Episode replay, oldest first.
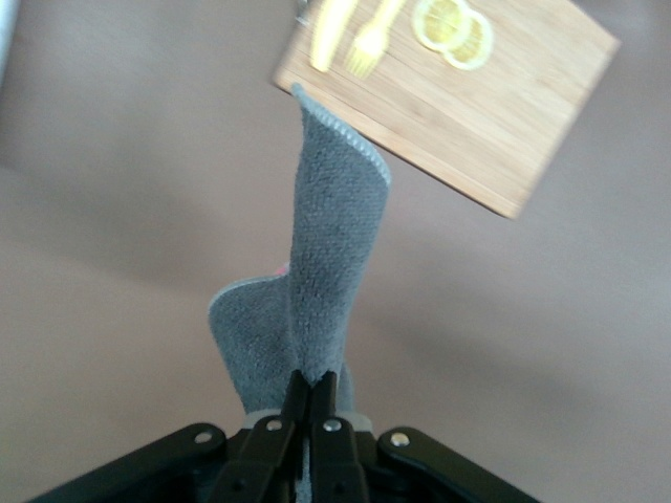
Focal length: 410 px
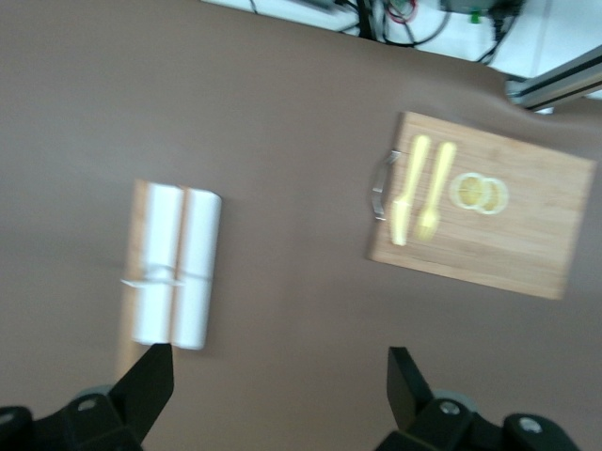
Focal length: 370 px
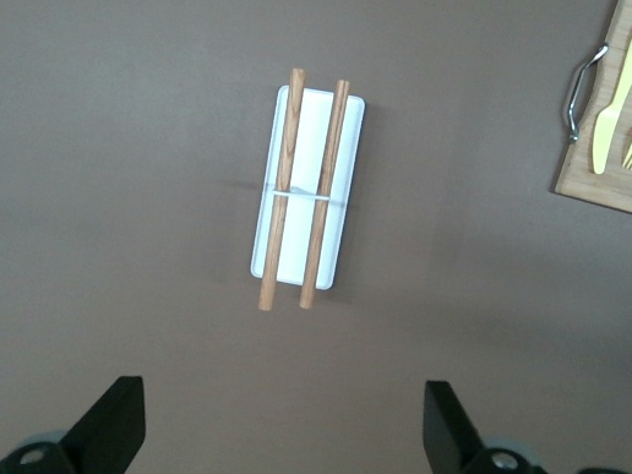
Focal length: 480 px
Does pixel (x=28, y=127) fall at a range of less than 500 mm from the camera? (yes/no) no
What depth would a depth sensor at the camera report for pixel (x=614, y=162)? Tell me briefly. Close to 554 mm.
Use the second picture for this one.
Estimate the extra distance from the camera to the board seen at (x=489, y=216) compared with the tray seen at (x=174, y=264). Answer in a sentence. It's 127 mm deeper.
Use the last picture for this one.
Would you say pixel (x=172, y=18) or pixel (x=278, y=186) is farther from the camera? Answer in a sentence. The farther one is pixel (x=172, y=18).
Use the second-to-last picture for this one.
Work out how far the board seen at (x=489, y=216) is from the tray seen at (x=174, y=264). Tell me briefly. Around 483 mm.
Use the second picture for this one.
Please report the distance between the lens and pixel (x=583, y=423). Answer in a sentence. I'd say 632 mm.
